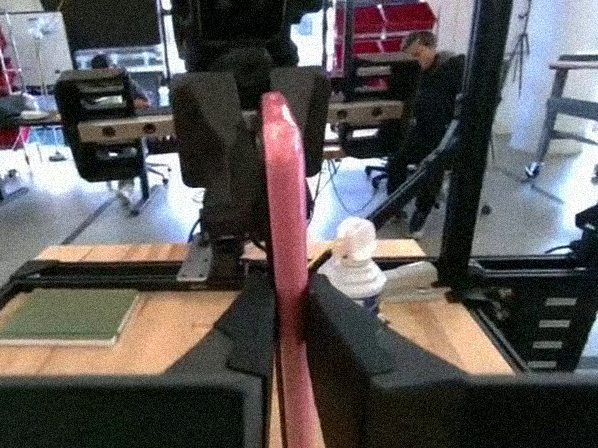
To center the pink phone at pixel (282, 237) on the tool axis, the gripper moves 3 mm to the left and 21 mm up.
